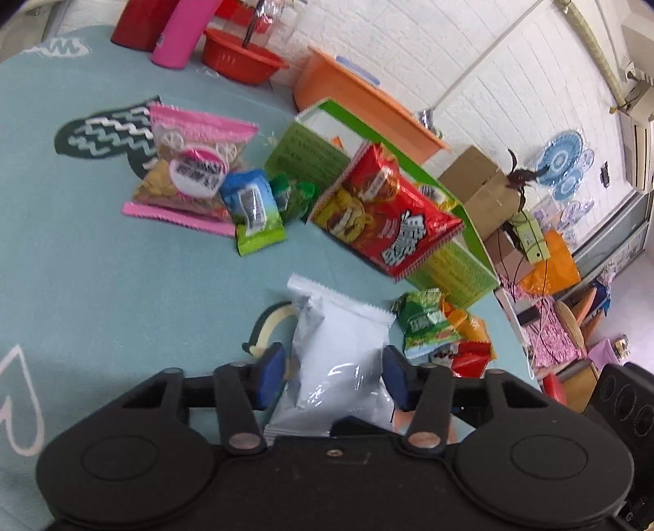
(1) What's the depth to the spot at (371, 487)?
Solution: It's roughly 48 millimeters from the lens.
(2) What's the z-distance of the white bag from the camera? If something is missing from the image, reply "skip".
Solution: About 147 millimeters from the camera.
